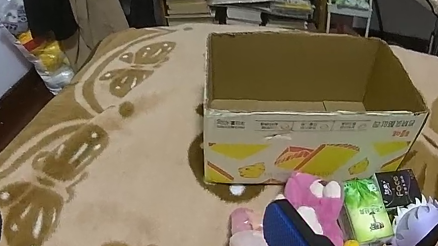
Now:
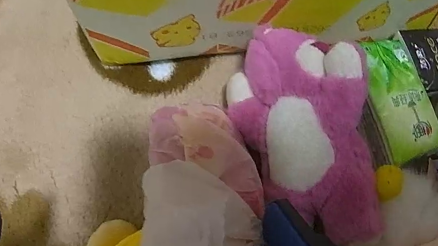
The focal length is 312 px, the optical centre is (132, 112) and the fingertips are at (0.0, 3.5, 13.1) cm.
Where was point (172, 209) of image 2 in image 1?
out of view
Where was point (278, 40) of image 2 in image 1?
[302, 179]
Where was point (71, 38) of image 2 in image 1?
[185, 162]
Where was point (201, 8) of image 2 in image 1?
[268, 160]
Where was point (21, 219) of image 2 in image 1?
out of view
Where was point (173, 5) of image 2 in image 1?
[255, 157]
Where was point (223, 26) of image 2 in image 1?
[276, 170]
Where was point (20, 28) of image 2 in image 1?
[148, 146]
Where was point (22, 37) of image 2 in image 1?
[150, 152]
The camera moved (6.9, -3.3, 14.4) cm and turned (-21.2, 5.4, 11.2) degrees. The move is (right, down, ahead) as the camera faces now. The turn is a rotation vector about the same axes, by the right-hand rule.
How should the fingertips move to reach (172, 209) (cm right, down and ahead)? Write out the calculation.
Match in image 1: out of view, so can't triangulate
Estimated depth ≈ 11.0 cm
Right of the camera ≈ 1.5 cm
Down from the camera ≈ 3.6 cm
From the fingertips = (right, down, depth) - fingertips = (1.5, 3.6, 11.0) - (0.0, 3.5, 13.1) = (1.5, 0.1, -2.1) cm
Would closing now pinch that exact spot? yes
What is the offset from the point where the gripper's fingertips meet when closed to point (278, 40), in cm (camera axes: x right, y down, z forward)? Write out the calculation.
Match in image 1: (302, 179)
Lens distortion: too large to triangulate
Estimated depth ≈ 13.7 cm
Right of the camera ≈ 7.1 cm
Down from the camera ≈ -3.5 cm
From the fingertips = (right, down, depth) - fingertips = (7.1, -3.5, 13.7) - (0.0, 3.5, 13.1) = (7.1, -7.0, 0.6) cm
Would closing now pinch that exact spot? no
